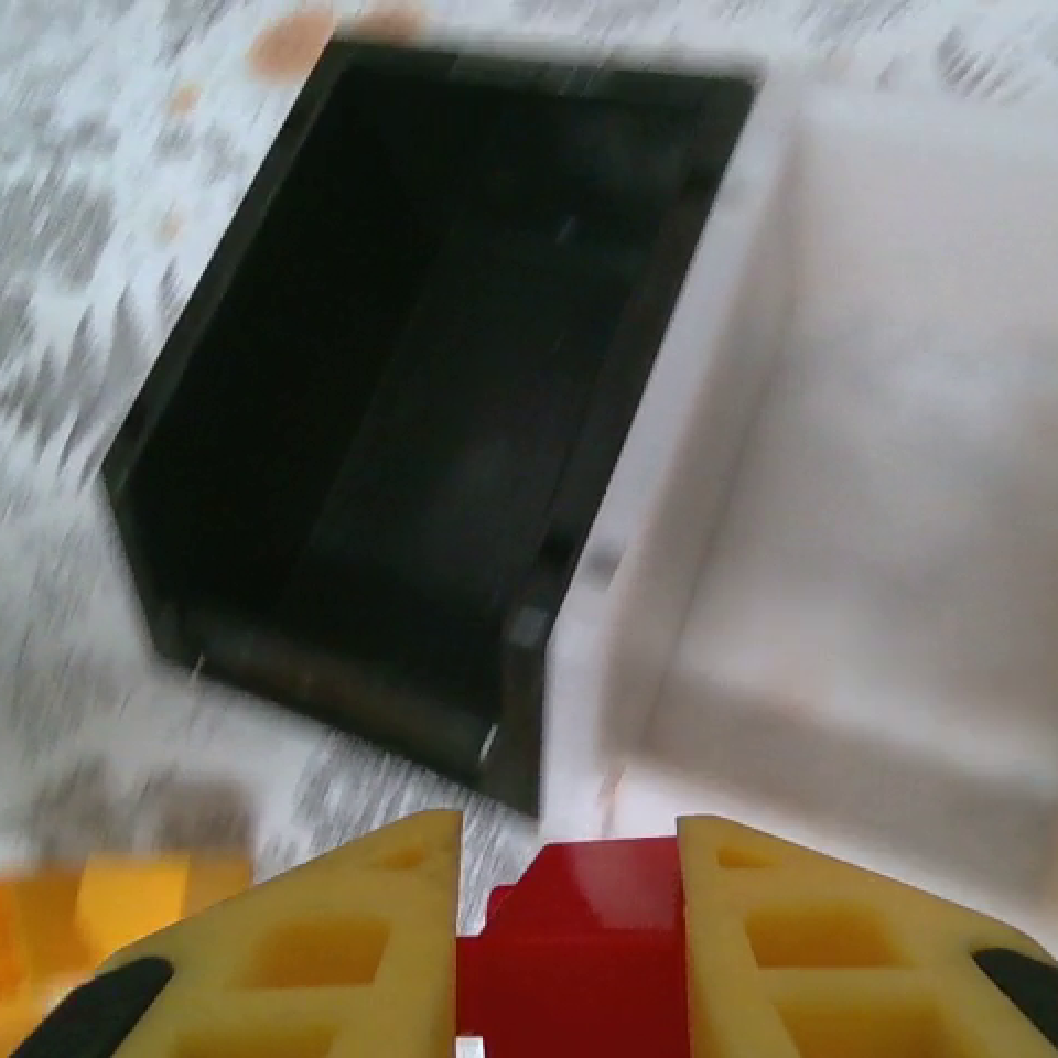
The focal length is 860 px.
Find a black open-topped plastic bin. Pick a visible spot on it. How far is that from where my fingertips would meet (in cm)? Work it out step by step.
Where the fingertips would meet: at (570, 856), depth ≈ 9.3 cm
Black open-topped plastic bin: at (360, 463), depth ≈ 27.8 cm
Forward = object depth − fingertip depth = 27.8 − 9.3 = 18.5 cm
Right of the fingertips ≈ -6.6 cm
Down from the fingertips ≈ -5.6 cm
Straight-line distance = √(forward² + right² + down²) = √(18.5² + (-6.6)² + (-5.6)²) = 20.4 cm
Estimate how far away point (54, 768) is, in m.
0.27
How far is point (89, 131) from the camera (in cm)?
37.0
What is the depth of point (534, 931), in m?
0.07
